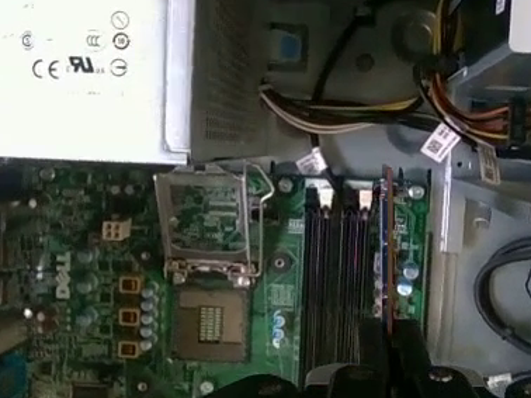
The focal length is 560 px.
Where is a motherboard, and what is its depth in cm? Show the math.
Position in the image: (159, 287)
Edges: (25, 327), (425, 309)
Apparent span = √((425 − 25)² + (327 − 309)²) = 400 px
True span ≈ 22.7 cm
Depth = focal length × true span / apparent span = 560 × 22.7 / 400 = 31.8 cm
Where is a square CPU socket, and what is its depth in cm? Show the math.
Position in the image: (210, 315)
Edges: (173, 324), (249, 324)
Apparent span = 249 − 173 = 76 px
True span ≈ 4.3 cm
Depth = focal length × true span / apparent span = 560 × 4.3 / 76 = 31.7 cm
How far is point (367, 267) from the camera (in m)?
0.305
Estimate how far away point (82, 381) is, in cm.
31.5
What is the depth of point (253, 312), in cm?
31.3
